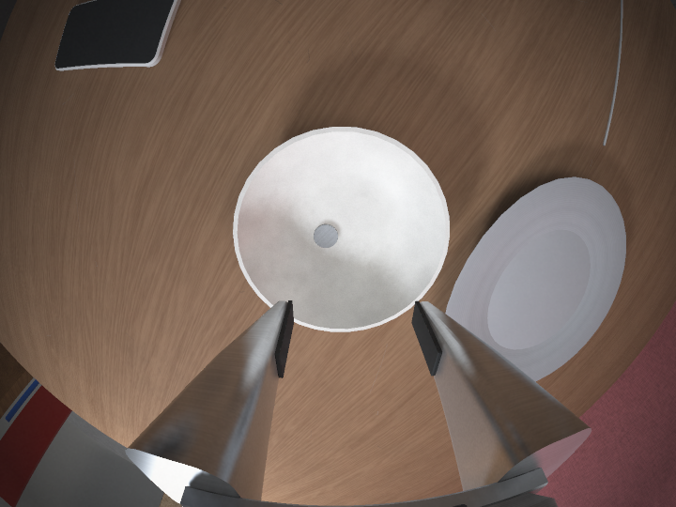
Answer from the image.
the coin seen at [326, 236] camera distance: 207 millimeters
the phone seen at [120, 38] depth (from camera): 134 millimeters
the phone seen at [120, 38]–the plate seen at [544, 275] distance: 434 millimeters
the bowl seen at [366, 217] distance from viewpoint: 204 millimeters
camera range to pixel [84, 106]: 160 millimeters
pixel [346, 367] vs pixel [383, 12] farther: pixel [346, 367]
the plate seen at [544, 275] z-depth: 226 millimeters
pixel [377, 254] observed depth: 215 millimeters
